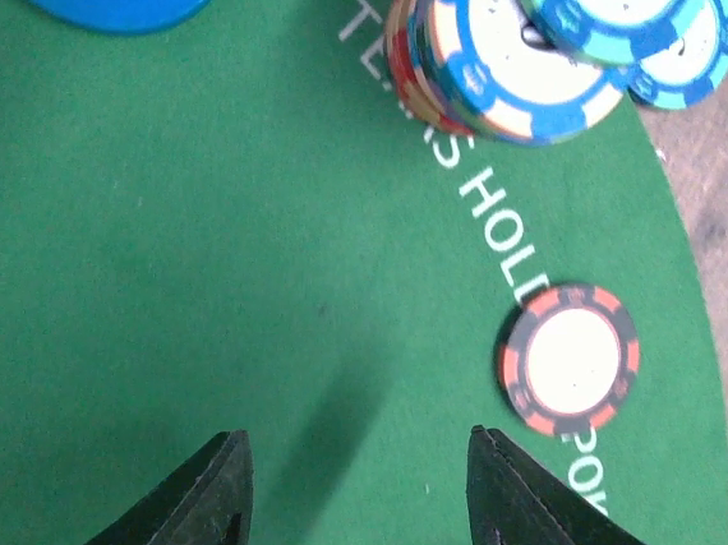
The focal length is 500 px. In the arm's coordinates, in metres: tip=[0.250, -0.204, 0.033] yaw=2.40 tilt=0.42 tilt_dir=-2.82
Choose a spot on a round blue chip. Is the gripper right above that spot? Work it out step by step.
Round blue chip: at (674, 78)
Spot straight below the gripper: (339, 417)
Error right in the picture ~ 0.091 m
Error up in the picture ~ 0.083 m
Picture right, in the arm's axes = (cos(yaw), sin(yaw)) = (cos(2.40), sin(2.40)) = (-0.737, 0.675)
Picture up, in the arm's axes = (-sin(yaw), cos(yaw)) = (-0.675, -0.737)
Move = error right * picture right + error up * picture up = 0.091 * (-0.737, 0.675) + 0.083 * (-0.675, -0.737) = (-0.123, 0.000) m
Goal = tip + move = (0.250, -0.204) + (-0.123, 0.000) = (0.127, -0.204) m
Distance to move = sqrt((-0.123)**2 + 0.000**2) = 0.123 m
Lined up (within 0.02 m)? 0.123 >= 0.02, so no
